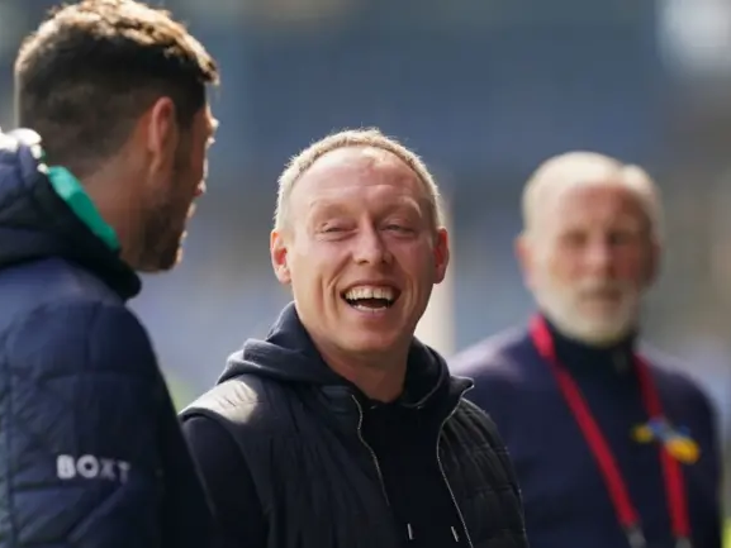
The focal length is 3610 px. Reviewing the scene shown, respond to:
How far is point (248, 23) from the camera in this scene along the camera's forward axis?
5406 cm

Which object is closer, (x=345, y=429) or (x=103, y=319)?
(x=103, y=319)

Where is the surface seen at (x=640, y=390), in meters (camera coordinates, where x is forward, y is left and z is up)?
(9.66, -0.73, -0.31)

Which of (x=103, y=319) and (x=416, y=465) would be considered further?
(x=416, y=465)

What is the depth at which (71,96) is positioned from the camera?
5.31 metres

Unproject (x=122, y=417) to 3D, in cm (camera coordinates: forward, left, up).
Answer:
(477, 32, -19)

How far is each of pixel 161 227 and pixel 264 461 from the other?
2.09 ft

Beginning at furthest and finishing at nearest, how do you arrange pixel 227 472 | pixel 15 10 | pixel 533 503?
1. pixel 15 10
2. pixel 533 503
3. pixel 227 472

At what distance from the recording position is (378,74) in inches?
2101

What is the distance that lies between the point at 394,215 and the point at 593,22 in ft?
157

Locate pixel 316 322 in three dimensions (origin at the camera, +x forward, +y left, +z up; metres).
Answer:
(6.24, 0.09, -0.08)

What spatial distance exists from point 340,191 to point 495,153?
46238mm

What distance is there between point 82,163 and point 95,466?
2.15 feet

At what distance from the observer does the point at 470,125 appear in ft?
174

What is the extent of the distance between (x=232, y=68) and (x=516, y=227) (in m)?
5.31

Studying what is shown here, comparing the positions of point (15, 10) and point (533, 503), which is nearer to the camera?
point (533, 503)

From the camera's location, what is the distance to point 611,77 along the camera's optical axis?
174 feet

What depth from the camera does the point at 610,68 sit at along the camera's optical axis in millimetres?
53266

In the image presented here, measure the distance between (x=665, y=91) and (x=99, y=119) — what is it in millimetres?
48321

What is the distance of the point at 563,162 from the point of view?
10221 mm

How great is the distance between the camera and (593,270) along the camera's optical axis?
979 centimetres

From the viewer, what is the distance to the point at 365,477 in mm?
5992

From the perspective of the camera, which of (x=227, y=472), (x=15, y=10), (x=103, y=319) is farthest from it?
(x=15, y=10)
